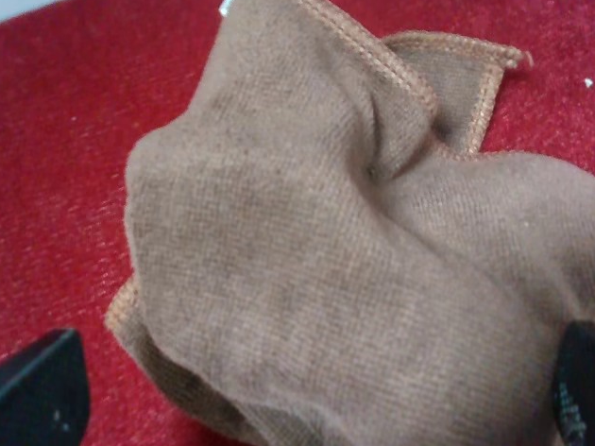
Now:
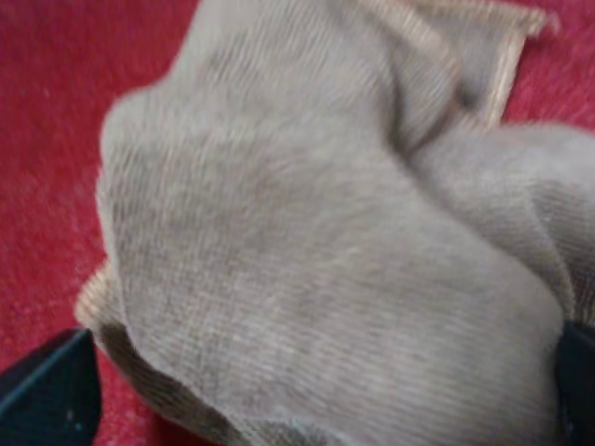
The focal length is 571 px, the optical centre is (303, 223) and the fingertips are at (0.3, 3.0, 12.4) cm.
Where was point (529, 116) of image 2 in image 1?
[507, 141]
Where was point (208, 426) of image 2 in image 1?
[222, 420]
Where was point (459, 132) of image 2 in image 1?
[435, 161]
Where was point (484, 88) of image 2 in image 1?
[466, 116]
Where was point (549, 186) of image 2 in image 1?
[509, 206]
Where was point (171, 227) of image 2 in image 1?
[180, 241]
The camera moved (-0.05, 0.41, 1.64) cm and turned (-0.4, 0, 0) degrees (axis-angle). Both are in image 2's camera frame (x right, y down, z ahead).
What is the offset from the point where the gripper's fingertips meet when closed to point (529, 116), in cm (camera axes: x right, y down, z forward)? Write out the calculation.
Same point in image 1: (507, 141)
Lens distortion: small
Without the rotation = (507, 141) rotated by (0.4, 0, 0) degrees = (507, 137)
Shift in x = 507 - 529 = -22 px
Pixels from centre = 507 - 303 = 204 px
Depth = (focal length * move right - pixels from centre * move ahead) / shift = (571 * (-0.05) - 204 * 1.64) / (-22) = (-28.55 - 334.56) / (-22) = -363.11 / (-22) = 16.5 cm
Right of the camera = (x - centre x) * depth / focal length = (529 - 303) * 16.5 / 571 = 6.5 cm
Down from the camera = (y - centre y) * depth / focal length = (116 - 223) * 16.5 / 571 = -3.1 cm
From the fingertips = (right, down, depth) - fingertips = (6.5, -3.1, 16.5) - (0.3, 3.0, 12.4) = (6.2, -6.1, 4.1) cm
Would closing now pinch that exact spot? no
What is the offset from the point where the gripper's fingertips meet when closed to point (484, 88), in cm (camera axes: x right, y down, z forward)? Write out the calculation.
Same point in image 1: (466, 116)
Lens distortion: small
Without the rotation = (466, 116) rotated by (0.4, 0, 0) degrees = (466, 112)
Shift in y = 112 - 88 = 24 px
Pixels from centre = 112 - 223 = -111 px
Depth = (focal length * move down - pixels from centre * move ahead) / shift = (571 * 0.41 - (-111) * 1.64) / 24 = (234.11 - (-182.04)) / 24 = 416.15 / 24 = 17.3 cm
Right of the camera = (x - centre x) * depth / focal length = (484 - 303) * 17.3 / 571 = 5.5 cm
Down from the camera = (y - centre y) * depth / focal length = (88 - 223) * 17.3 / 571 = -4.1 cm
From the fingertips = (right, down, depth) - fingertips = (5.5, -4.1, 17.3) - (0.3, 3.0, 12.4) = (5.2, -7.1, 4.9) cm
Would closing now pinch that exact spot? no
